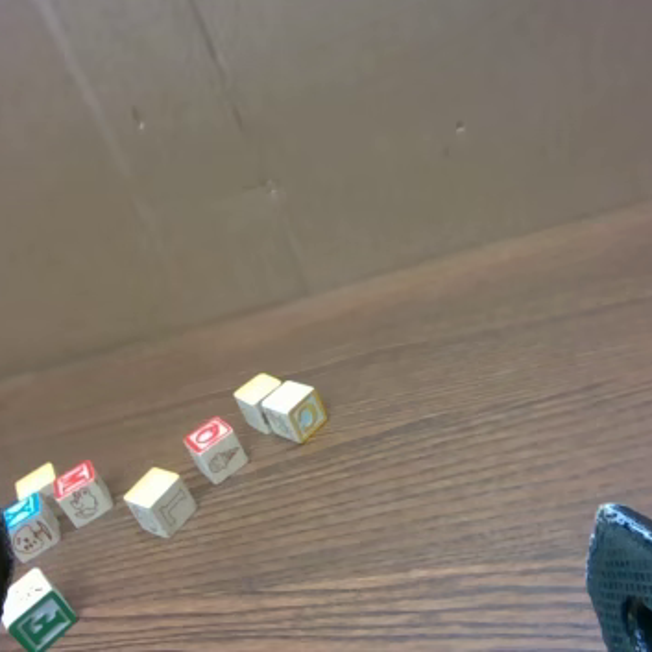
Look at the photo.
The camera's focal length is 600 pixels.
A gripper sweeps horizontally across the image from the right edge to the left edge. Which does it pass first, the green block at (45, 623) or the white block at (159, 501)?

the white block

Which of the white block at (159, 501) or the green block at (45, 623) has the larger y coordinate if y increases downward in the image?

the green block

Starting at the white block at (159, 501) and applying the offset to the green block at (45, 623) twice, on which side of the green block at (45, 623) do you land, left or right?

left

